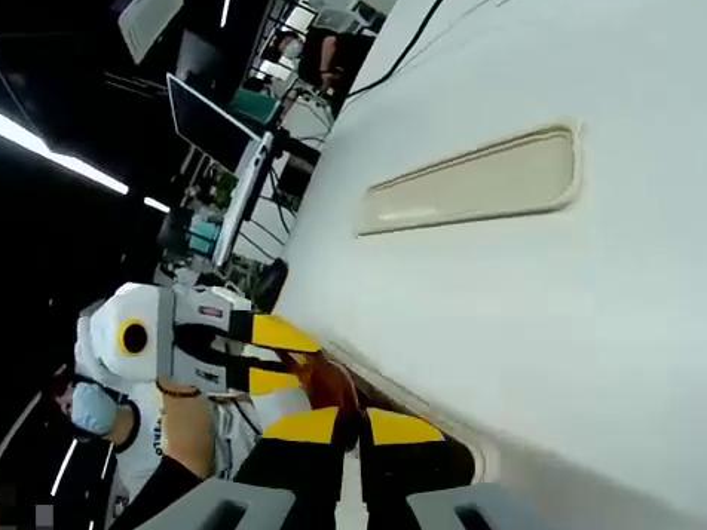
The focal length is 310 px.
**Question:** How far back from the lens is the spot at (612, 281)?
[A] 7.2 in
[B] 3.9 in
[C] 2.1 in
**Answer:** B

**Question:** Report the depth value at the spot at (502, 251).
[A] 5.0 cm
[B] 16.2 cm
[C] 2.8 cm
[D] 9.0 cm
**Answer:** B

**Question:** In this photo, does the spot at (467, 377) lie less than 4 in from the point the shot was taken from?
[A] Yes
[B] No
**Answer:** B

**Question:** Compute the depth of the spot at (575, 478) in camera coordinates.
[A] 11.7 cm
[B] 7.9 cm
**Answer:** B

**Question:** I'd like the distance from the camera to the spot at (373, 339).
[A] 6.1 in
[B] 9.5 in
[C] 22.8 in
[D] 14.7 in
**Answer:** B

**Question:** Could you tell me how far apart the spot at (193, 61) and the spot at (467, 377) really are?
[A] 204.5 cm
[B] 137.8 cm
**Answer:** A

